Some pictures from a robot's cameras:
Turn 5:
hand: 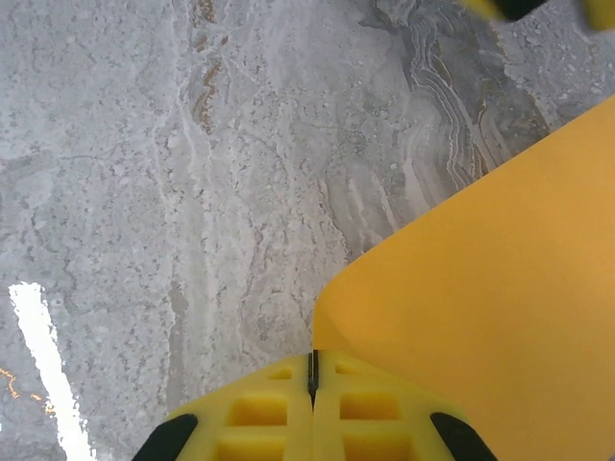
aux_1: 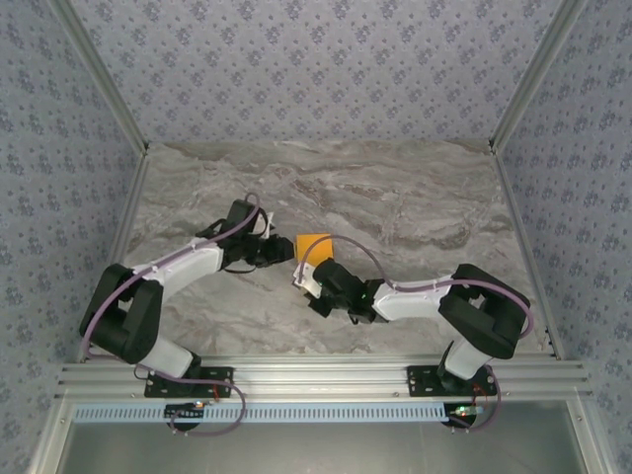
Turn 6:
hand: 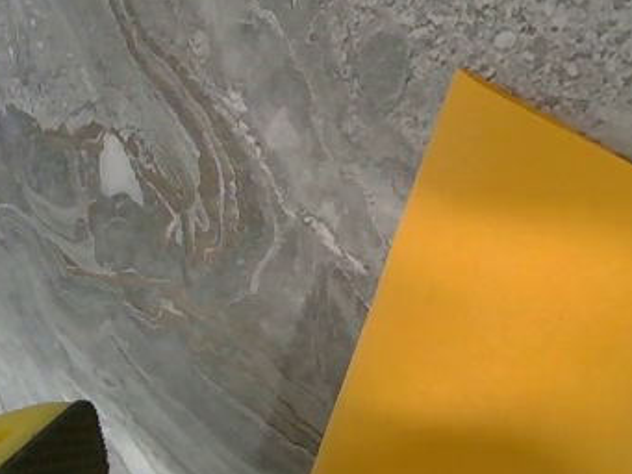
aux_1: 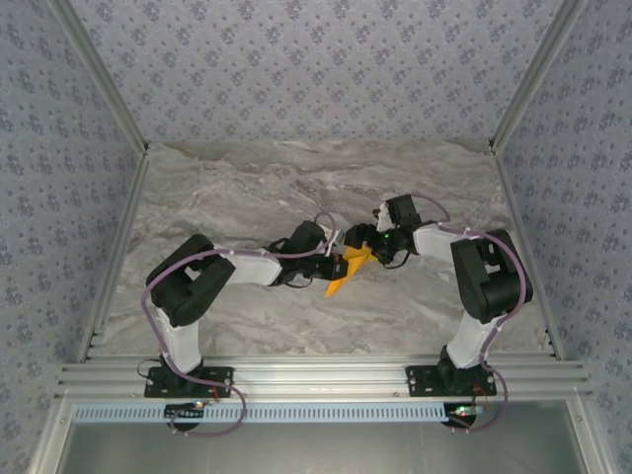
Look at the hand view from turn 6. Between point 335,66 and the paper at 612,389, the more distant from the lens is point 335,66.
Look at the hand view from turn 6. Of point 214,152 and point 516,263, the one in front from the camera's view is point 516,263.
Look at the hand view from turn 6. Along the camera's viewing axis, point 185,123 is 16cm out.
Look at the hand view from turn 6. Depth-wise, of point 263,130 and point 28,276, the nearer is point 263,130.
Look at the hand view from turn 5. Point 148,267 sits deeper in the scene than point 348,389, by 5cm.
